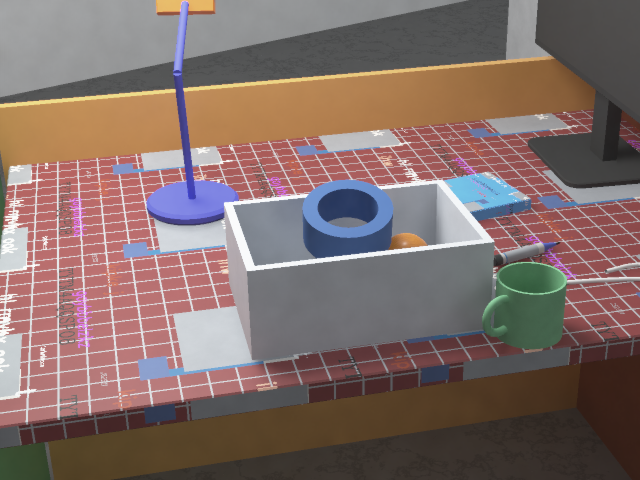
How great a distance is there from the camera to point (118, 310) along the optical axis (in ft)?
4.53

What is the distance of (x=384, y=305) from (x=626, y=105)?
2.036ft

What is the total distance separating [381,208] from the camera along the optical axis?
1.31 metres

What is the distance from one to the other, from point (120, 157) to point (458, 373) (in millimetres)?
859

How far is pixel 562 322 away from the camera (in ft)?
4.21

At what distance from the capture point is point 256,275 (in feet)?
3.99

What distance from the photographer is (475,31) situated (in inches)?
207.08

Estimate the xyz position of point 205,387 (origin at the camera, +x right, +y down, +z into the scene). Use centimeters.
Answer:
(-13.1, 16.9, 121.5)

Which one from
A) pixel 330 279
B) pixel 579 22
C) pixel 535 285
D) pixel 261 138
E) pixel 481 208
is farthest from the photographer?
pixel 261 138

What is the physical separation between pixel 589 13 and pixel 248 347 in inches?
34.38

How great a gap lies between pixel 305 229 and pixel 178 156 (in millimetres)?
620

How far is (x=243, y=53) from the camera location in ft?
16.38

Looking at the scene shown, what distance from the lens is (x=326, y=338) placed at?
127.4 centimetres

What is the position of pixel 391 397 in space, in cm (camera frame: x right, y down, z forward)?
(15.1, 33.4, 224.2)

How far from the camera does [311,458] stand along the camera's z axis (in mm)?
2222

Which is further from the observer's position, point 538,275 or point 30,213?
point 30,213

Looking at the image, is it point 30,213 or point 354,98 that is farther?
point 354,98
